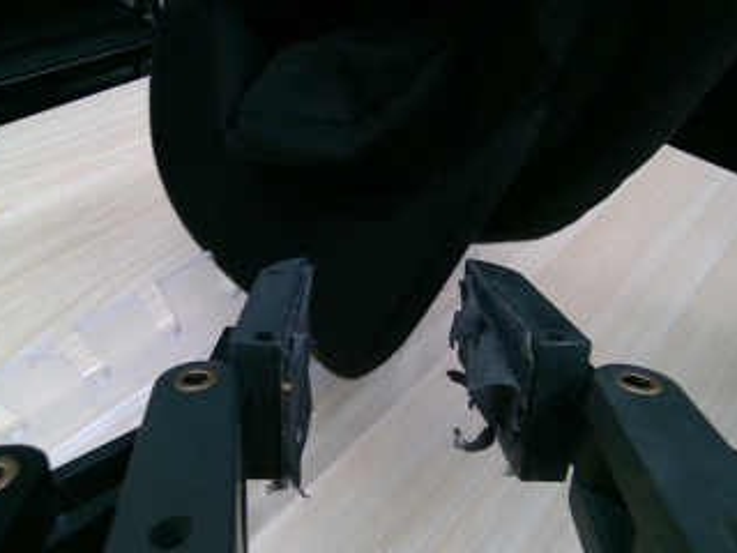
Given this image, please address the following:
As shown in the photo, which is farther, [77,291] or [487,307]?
[77,291]

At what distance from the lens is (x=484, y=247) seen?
356 millimetres

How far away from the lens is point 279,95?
0.173 m

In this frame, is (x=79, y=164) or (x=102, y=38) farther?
(x=102, y=38)

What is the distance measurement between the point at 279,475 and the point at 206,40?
190 millimetres

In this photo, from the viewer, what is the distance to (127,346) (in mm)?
229

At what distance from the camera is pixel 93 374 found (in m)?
0.224

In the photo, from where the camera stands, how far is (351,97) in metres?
0.158

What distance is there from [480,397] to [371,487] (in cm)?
16.9

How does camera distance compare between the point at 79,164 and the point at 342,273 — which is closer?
the point at 342,273

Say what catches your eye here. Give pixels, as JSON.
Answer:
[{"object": "clear plastic strip", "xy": [86, 344]}]

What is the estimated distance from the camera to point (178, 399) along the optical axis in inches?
2.64

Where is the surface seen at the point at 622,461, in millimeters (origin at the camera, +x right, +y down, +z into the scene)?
(31, 23, 62)

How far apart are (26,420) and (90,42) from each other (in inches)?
40.85

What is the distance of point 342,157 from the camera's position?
0.518ft

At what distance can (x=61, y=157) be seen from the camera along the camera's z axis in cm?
38.9

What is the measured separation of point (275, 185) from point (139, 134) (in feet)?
0.912

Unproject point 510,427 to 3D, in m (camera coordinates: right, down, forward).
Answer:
(0.023, 0.025, 0.084)
